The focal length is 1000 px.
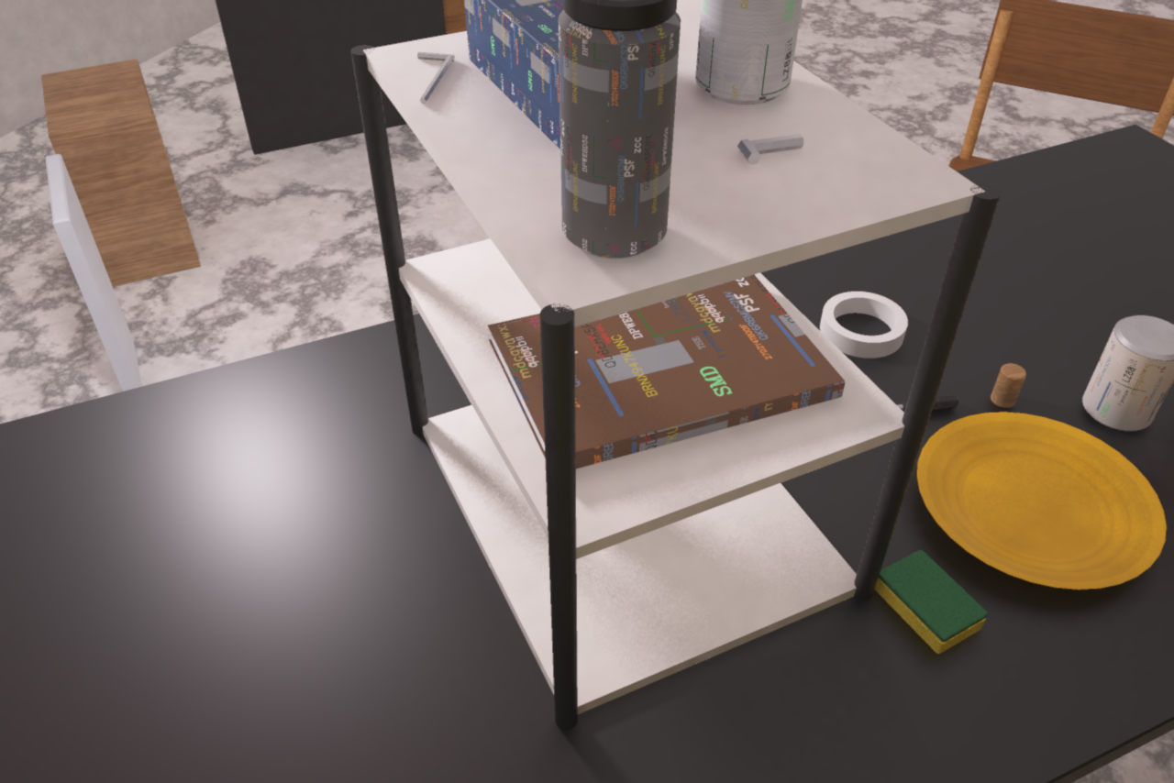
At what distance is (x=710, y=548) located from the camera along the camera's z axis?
3.165ft

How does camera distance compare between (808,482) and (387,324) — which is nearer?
(808,482)

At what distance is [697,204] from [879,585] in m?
0.47

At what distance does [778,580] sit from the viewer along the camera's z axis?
3.073 ft

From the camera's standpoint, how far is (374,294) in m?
2.80

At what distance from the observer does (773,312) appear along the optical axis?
87.1 centimetres

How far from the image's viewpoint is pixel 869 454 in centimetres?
107.7

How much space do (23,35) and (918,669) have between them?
368.2cm

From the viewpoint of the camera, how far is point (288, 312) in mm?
2738

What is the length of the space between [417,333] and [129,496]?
37.5cm

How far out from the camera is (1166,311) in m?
1.26

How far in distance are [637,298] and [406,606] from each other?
1.567 feet

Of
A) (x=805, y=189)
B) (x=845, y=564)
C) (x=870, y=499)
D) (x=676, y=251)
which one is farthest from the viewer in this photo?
(x=870, y=499)

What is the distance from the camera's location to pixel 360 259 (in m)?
2.92

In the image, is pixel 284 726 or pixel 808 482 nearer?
pixel 284 726

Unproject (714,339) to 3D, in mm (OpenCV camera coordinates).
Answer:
(107, -44, 843)

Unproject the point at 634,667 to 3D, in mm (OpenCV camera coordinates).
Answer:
(41, 239, 868)
